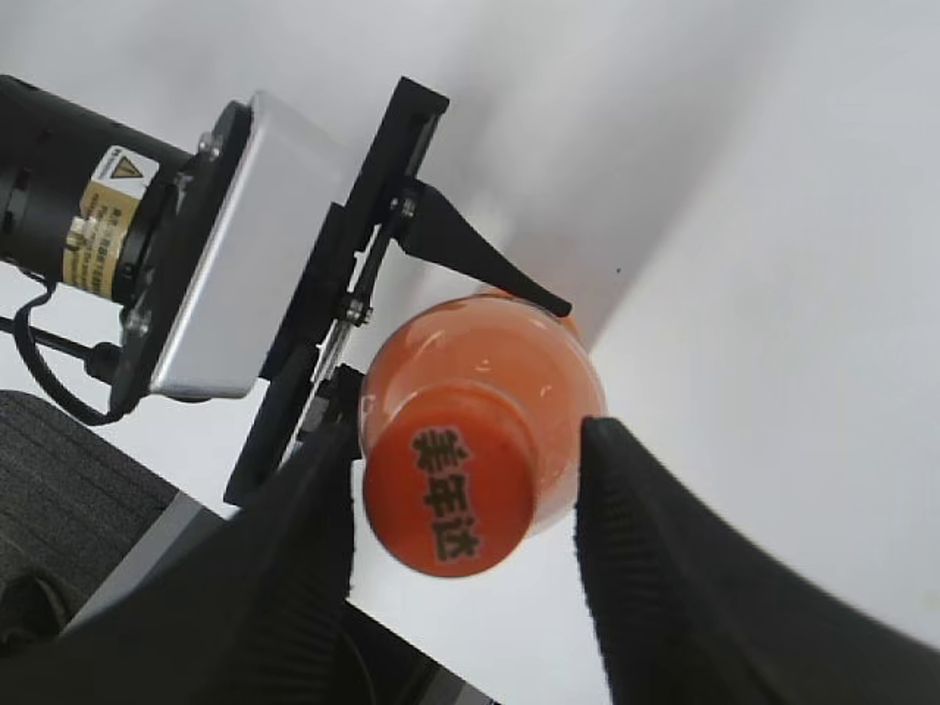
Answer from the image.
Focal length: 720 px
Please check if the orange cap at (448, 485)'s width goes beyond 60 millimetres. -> No.
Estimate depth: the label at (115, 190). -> Approximately 22.3 centimetres.
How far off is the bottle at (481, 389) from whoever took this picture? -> The bottle at (481, 389) sits about 13.0 centimetres away.
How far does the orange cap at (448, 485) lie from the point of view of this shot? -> Depth: 12.0 centimetres.
